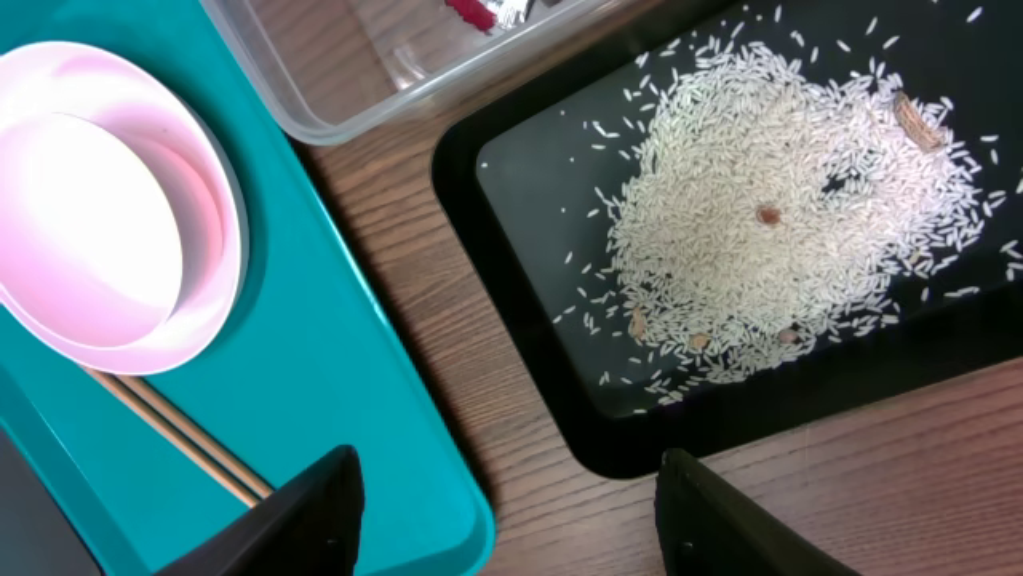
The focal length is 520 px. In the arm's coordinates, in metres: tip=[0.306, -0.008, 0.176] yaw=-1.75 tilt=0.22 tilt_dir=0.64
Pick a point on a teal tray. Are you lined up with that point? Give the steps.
Teal tray: at (304, 384)
Where the gripper would land: (566, 256)
Gap right in the picture ≈ -0.158 m
Gap up in the picture ≈ -0.089 m
Picture right, in the arm's axes = (cos(yaw), sin(yaw)) = (cos(-1.75), sin(-1.75)) = (-0.178, -0.984)
Picture up, in the arm's axes = (-sin(yaw), cos(yaw)) = (0.984, -0.178)
Move = gap right × picture right + gap up × picture up = -0.158 × (-0.178, -0.984) + (-0.089) × (0.984, -0.178) = (-0.059, 0.171) m
Goal = tip + move = (0.306, -0.008) + (-0.059, 0.171) = (0.247, 0.163) m
Length of the move = √((-0.059)² + 0.171²) = 0.181 m
Lined up (within 0.02 m)? 0.181 ≥ 0.02, so no
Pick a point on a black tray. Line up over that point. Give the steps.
Black tray: at (953, 58)
Where the gripper would land: (566, 256)
Gap right in the picture ≈ 0.161 m
Gap up in the picture ≈ 0.093 m
Picture right, in the arm's axes = (cos(yaw), sin(yaw)) = (cos(-1.75), sin(-1.75)) = (-0.178, -0.984)
Picture up, in the arm's axes = (-sin(yaw), cos(yaw)) = (0.984, -0.178)
Move = gap right × picture right + gap up × picture up = 0.161 × (-0.178, -0.984) + 0.093 × (0.984, -0.178) = (0.063, -0.175) m
Goal = tip + move = (0.306, -0.008) + (0.063, -0.175) = (0.369, -0.183) m
Length of the move = √(0.063² + (-0.175)²) = 0.186 m
Already lined up (within 0.02 m)? 0.186 ≥ 0.02, so no
